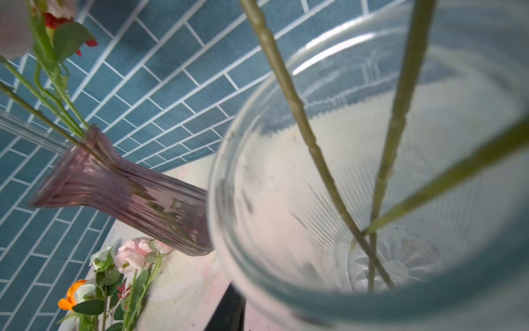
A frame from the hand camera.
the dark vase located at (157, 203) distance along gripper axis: 5.4 in
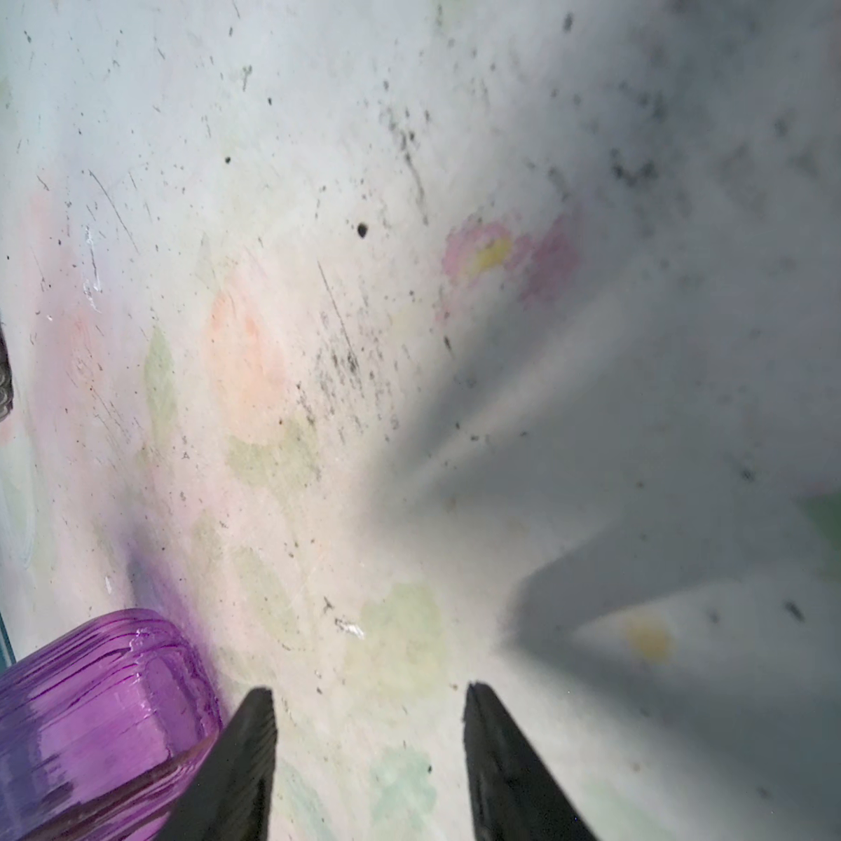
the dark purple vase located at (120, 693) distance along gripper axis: 3.3 in
